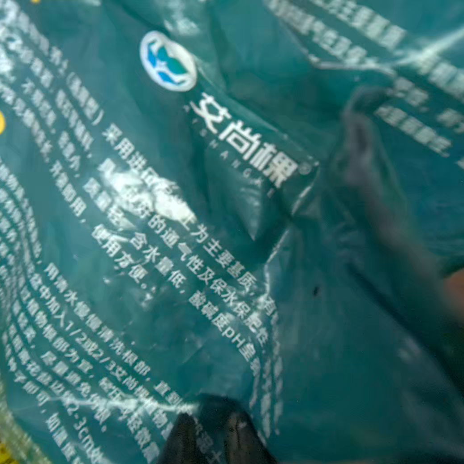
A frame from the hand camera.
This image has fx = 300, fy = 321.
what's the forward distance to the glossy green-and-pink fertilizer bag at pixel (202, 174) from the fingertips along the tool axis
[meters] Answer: About 0.018m.
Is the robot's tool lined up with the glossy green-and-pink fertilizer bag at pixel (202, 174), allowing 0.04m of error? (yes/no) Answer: No.
